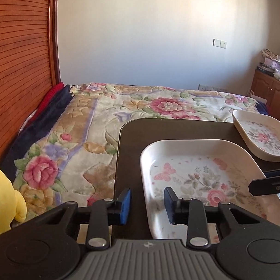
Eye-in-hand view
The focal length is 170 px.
Estimate the distance from the camera to the spot at 134,21. Answer in metres. Round it. Approx. 1.5 m.
Estimate, in the real 3D scene, the distance from the dark tabletop @ 134,140 to the spot at 226,260. Answer in metres. Round it. Approx. 0.2 m.
In three-dimensional space, how far apart are the spot at 182,67 and the spot at 158,72 (metres)? Round it. Approx. 0.3 m.
How far does the spot at 182,67 lie from the point of view of this shot (metres)? Round it. Approx. 1.8 m.
If I'm looking through this camera, how far away is the spot at 206,61 (metres)? Round it. Approx. 1.7 m.
How far are the spot at 134,21 and the spot at 195,32 from each other (metres)? Round it. Approx. 0.7 m.
